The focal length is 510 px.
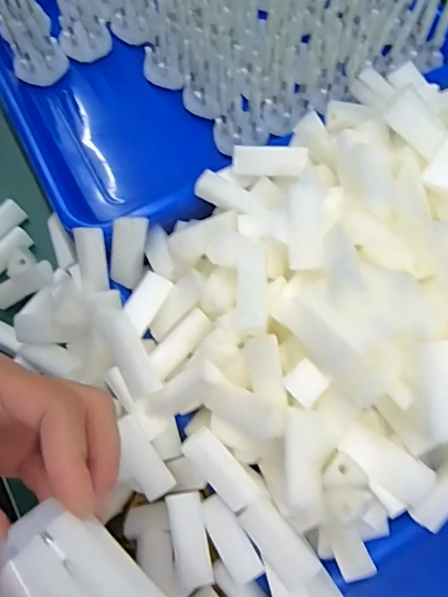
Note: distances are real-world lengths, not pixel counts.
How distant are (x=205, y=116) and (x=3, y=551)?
1.015 ft

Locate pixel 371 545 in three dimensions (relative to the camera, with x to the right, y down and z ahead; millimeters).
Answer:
(81, 136, 285)

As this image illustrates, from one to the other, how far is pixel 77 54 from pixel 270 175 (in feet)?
0.67

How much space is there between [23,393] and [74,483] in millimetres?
42

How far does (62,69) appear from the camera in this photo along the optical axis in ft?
1.29

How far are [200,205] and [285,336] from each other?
0.10 metres

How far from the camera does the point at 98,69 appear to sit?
401mm

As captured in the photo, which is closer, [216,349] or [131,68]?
[216,349]

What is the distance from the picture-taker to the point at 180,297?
30.0 centimetres

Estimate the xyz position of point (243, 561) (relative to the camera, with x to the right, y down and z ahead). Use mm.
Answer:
(11, 140, 274)

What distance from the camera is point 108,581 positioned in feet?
0.56

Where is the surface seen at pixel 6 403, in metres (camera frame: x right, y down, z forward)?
(-0.085, 0.041, 0.201)

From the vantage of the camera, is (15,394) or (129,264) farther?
(129,264)

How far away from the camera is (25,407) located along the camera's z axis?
0.651ft

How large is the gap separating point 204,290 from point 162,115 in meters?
0.17

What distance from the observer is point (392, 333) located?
9.41 inches

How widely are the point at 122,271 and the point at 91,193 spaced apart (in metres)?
0.06

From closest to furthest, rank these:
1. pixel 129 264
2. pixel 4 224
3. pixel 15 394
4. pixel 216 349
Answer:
pixel 15 394
pixel 216 349
pixel 129 264
pixel 4 224

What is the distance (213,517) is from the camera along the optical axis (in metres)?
0.28

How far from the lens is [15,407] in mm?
200

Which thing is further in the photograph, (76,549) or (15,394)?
(15,394)

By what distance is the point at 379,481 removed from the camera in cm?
25.9

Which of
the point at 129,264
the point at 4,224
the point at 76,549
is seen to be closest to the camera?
the point at 76,549
